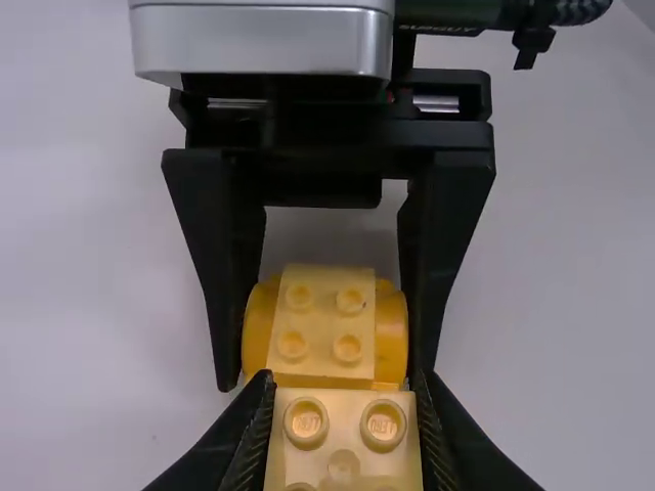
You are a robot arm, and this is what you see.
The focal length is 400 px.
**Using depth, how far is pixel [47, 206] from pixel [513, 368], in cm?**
23.7 centimetres

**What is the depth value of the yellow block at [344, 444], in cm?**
8.2 centimetres

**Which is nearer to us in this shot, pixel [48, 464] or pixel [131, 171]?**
Pixel [48, 464]

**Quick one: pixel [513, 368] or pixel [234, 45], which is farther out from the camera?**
Pixel [513, 368]

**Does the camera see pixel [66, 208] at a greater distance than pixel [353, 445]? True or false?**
True

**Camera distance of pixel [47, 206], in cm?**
20.7 centimetres

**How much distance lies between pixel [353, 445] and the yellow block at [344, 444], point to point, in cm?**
0.2 centimetres

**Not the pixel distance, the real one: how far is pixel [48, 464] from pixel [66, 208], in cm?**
12.7 centimetres

